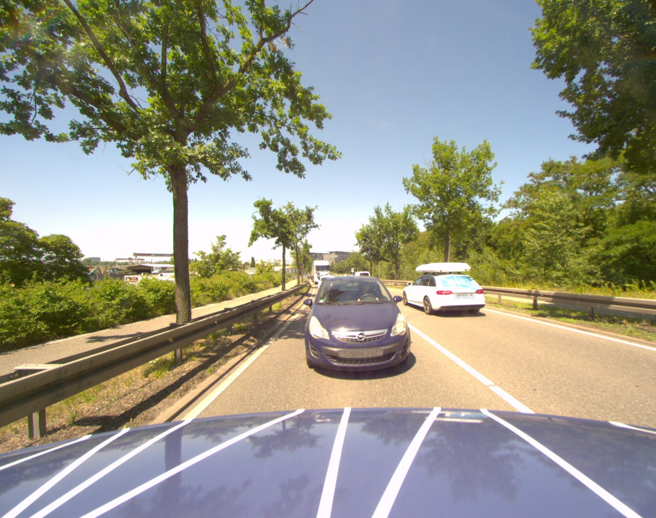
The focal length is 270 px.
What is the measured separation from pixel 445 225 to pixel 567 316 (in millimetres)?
10657

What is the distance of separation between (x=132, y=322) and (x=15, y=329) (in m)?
2.79

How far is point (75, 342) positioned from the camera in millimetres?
6462

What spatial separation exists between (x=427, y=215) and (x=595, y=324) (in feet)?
37.1

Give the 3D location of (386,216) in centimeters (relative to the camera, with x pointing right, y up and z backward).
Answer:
(679, 485, -3021)

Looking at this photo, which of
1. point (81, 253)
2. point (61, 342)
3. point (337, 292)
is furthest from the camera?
point (81, 253)

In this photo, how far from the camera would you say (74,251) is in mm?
12540

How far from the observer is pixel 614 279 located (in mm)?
16709

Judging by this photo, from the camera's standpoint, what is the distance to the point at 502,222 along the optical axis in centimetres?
3011

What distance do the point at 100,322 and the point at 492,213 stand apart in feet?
55.6

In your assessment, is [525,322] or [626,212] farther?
[626,212]

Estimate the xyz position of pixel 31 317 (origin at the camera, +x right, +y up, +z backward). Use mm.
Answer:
(-6151, -1237, -5981)

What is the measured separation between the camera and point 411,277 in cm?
4265

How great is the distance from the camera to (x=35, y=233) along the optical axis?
1270 centimetres

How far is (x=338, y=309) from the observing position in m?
5.93

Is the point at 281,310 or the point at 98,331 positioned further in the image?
the point at 281,310

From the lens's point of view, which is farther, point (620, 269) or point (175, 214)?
point (620, 269)

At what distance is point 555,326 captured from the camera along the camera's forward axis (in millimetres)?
6633

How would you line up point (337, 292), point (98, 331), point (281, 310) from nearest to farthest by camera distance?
point (337, 292), point (98, 331), point (281, 310)

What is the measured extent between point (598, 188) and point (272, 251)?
1071 inches

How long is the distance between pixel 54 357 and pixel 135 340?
4.61ft

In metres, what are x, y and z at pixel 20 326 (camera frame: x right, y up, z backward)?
(-6.05, -1.35, -5.68)

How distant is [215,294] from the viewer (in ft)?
47.0
